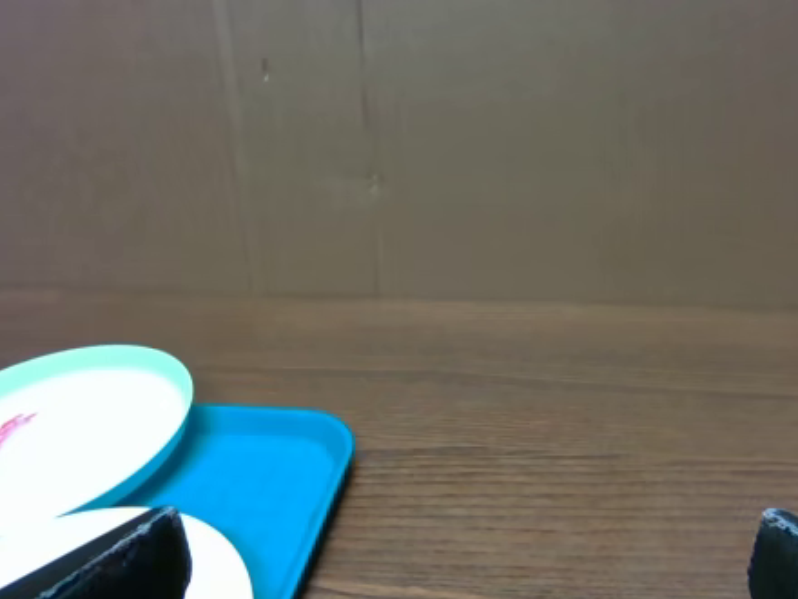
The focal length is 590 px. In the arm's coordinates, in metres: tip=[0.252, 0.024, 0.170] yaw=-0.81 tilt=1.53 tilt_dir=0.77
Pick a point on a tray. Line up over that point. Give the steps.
Tray: at (251, 474)
Going straight down, the gripper lands: below the image
Offset right in the image ≈ -0.146 m
Offset up in the image ≈ 0.226 m
Image right, in the arm's axes = (cos(yaw), sin(yaw)) = (cos(-0.81), sin(-0.81)) = (0.689, -0.724)
Image up, in the arm's axes = (-sin(yaw), cos(yaw)) = (0.724, 0.689)
Move = offset right * image right + offset up * image up = -0.146 * (0.689, -0.724) + 0.226 * (0.724, 0.689) = (0.063, 0.261) m
Goal = tip + move = (0.252, 0.024) + (0.063, 0.261) = (0.315, 0.285) m
Distance to move = sqrt(0.063^2 + 0.261^2) = 0.268 m
Lined up before the move (within 0.02 m)? 0.268 >= 0.02, so no
